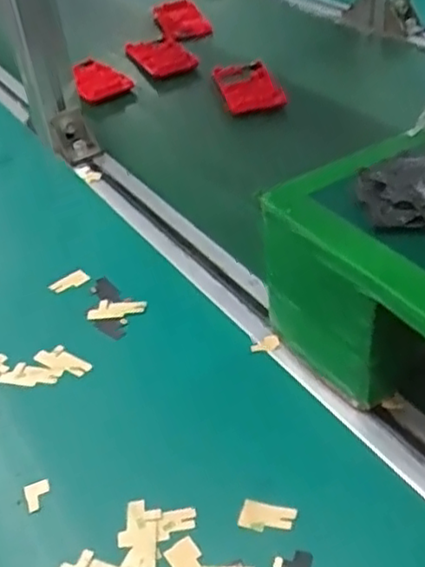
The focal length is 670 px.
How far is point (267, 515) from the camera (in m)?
0.342
